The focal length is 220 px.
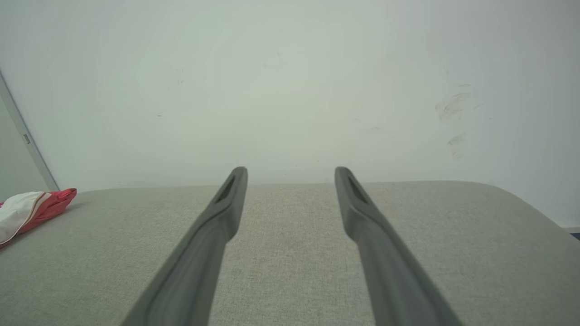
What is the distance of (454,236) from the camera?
293 millimetres

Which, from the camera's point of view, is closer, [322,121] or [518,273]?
[518,273]

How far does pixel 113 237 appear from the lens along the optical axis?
367 millimetres

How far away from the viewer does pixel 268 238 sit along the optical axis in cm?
32.4

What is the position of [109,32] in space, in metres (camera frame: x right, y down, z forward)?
(-0.525, -0.378, 0.626)

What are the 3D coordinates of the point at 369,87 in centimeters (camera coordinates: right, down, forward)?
(21.1, -19.2, 57.1)

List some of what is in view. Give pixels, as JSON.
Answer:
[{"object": "garment", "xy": [31, 210]}]

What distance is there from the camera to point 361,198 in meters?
0.087

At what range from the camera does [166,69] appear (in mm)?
637

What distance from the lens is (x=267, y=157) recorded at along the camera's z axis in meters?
0.688

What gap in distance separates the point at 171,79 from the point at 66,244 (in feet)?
1.575

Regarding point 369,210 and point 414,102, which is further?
point 414,102

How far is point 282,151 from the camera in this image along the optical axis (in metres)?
0.672

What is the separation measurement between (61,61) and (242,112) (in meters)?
0.632

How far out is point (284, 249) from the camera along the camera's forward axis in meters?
0.300

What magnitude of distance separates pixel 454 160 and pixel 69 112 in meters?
1.254

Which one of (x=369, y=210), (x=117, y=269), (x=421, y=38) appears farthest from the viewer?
(x=421, y=38)

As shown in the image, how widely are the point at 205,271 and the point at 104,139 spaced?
3.097 feet
